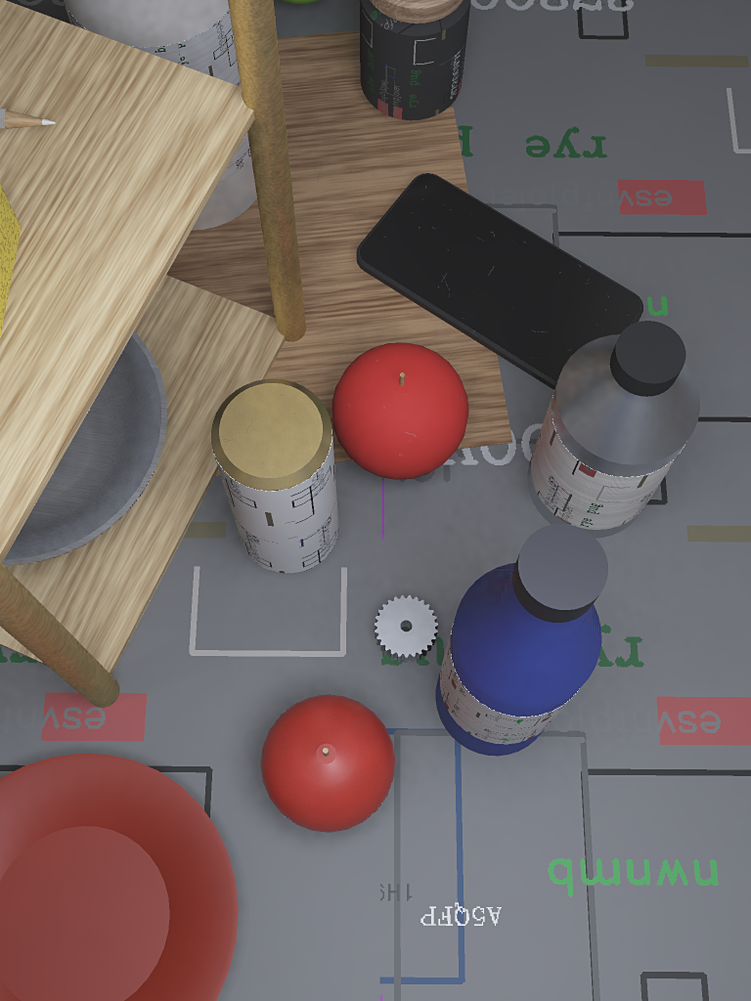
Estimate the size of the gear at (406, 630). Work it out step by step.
Physical span ≈ 3.3 cm
Edges: (406, 598), (406, 662)
Apparent span = 662 - 598 = 64 px
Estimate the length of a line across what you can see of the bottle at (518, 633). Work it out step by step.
Physical span ≈ 5.9 cm
Edges: (467, 589), (580, 686)
Apparent span = √((580 - 467)² + (686 - 589)²) = 149 px
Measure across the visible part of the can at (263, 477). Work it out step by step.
Physical span ≈ 5.2 cm
Edges: (222, 480), (335, 472)
Apparent span = √((335 - 222)² + (480 - 472)²) = 113 px
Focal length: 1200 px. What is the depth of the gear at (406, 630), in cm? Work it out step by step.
Distance = focal length × physical span / apparent span = 1200 × 3.3 / 64 = 61.9 cm
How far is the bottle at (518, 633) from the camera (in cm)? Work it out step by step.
Distance = focal length × physical span / apparent span = 1200 × 5.9 / 149 = 47.5 cm
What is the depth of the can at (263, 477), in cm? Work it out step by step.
Distance = focal length × physical span / apparent span = 1200 × 5.2 / 113 = 55.2 cm
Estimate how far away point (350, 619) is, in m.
0.628
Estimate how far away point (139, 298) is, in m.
0.462
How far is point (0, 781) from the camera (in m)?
0.584
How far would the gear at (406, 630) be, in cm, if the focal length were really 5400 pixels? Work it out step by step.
Distance = focal length × physical span / apparent span = 5400 × 3.3 / 64 = 278.4 cm
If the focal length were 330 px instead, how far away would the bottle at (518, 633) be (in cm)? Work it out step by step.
Distance = focal length × physical span / apparent span = 330 × 5.9 / 149 = 13.1 cm
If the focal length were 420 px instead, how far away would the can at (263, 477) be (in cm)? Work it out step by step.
Distance = focal length × physical span / apparent span = 420 × 5.2 / 113 = 19.3 cm
